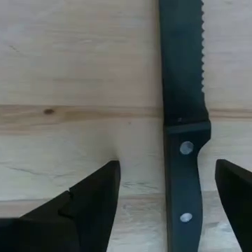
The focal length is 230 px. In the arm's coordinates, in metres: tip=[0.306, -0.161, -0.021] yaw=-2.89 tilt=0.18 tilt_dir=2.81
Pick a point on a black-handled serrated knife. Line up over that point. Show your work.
Black-handled serrated knife: at (183, 140)
Where the gripper would land: (165, 167)
Offset right in the picture ≈ 0.005 m
Offset up in the picture ≈ 0.019 m
Picture right, in the arm's axes = (cos(yaw), sin(yaw)) = (cos(-2.89), sin(-2.89)) = (-0.969, -0.249)
Picture up, in the arm's axes = (-sin(yaw), cos(yaw)) = (0.249, -0.969)
Move = offset right × picture right + offset up × picture up = 0.005 × (-0.969, -0.249) + 0.019 × (0.249, -0.969) = (0.000, -0.020) m
Target = tip + move = (0.306, -0.161) + (0.000, -0.020) = (0.306, -0.181) m
Distance to move = √(0.000² + (-0.020)²) = 0.02000 m
Already lined up (within 0.02 m)? 0.02000 ≥ 0.02, so no
